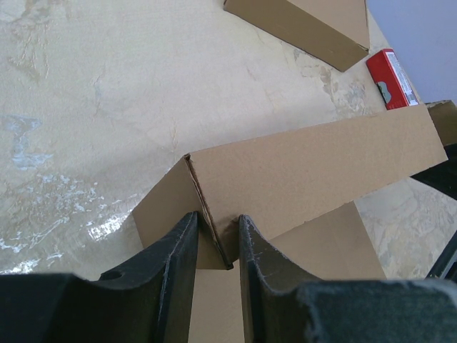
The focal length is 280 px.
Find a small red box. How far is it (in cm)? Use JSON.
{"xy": [386, 71], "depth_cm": 55.1}
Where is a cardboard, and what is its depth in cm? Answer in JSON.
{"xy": [284, 179], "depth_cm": 16.8}
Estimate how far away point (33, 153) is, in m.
0.266
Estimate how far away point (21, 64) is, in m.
0.283
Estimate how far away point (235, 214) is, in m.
0.147
